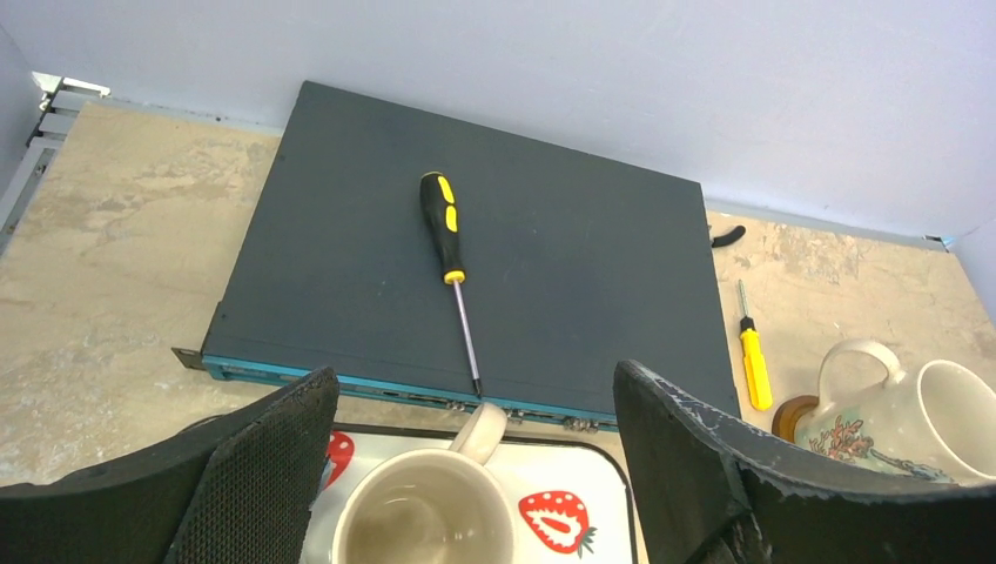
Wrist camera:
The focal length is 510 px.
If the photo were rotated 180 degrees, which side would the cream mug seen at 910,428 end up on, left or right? Left
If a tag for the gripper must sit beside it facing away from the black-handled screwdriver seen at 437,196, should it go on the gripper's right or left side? Right
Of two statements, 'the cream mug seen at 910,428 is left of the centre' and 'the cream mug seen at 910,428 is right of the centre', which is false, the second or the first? The first
